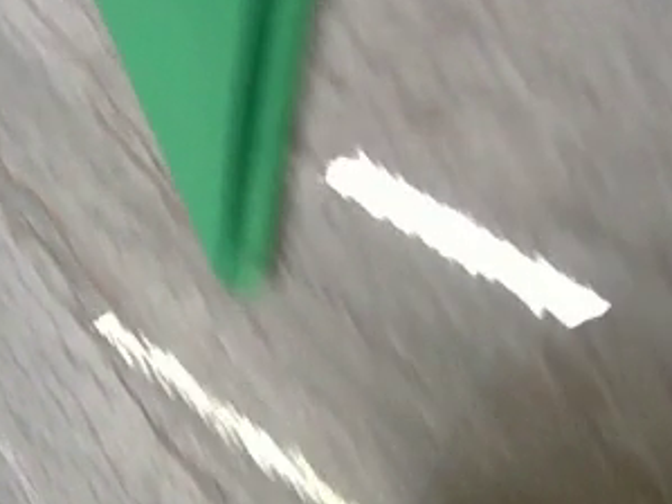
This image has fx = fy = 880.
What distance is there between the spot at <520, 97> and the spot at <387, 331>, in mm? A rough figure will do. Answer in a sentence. Taking depth into account, the spot at <520, 97> and the spot at <387, 331> are 28 millimetres apart.
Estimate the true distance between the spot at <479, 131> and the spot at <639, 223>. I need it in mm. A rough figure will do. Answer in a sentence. The real-world distance between the spot at <479, 131> and the spot at <639, 223> is approximately 16 millimetres.
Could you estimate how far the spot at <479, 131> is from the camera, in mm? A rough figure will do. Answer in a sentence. Measured from the camera, the spot at <479, 131> is 77 millimetres away.
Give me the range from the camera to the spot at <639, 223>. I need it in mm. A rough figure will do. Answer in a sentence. The spot at <639, 223> has a depth from the camera of 70 millimetres.
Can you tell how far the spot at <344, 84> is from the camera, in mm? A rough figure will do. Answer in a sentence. From the lens, the spot at <344, 84> is about 84 millimetres away.
